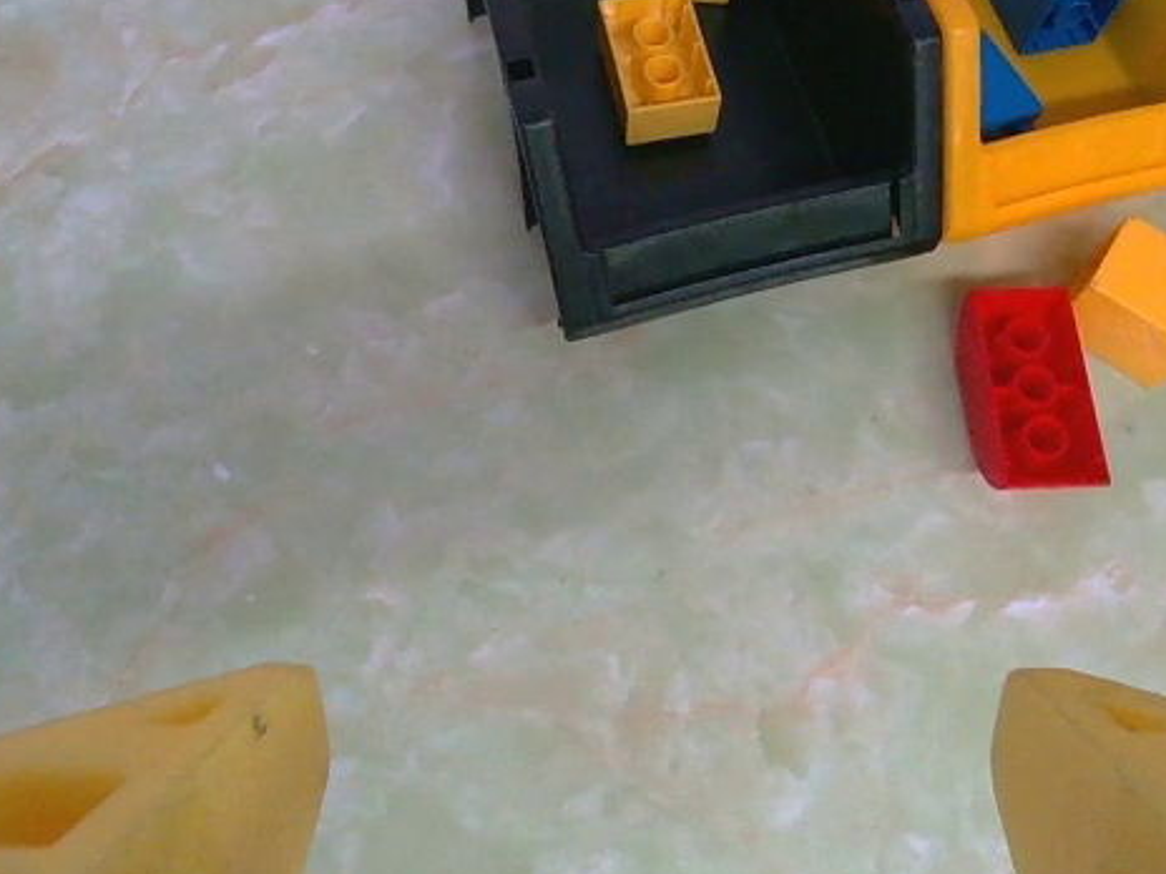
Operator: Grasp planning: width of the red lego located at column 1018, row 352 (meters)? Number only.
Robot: 0.037
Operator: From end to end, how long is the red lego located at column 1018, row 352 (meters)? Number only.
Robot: 0.062
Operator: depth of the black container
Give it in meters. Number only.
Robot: 0.331
